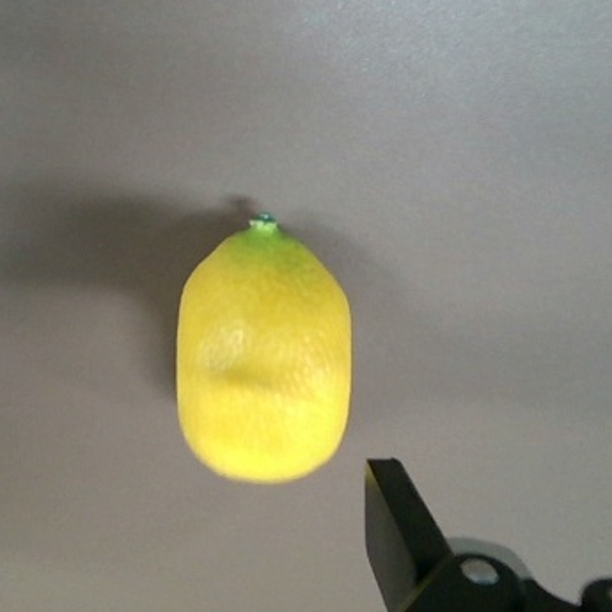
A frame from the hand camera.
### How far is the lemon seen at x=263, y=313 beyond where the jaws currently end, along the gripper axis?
1.5 in

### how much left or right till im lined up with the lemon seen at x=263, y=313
right 1.0 in

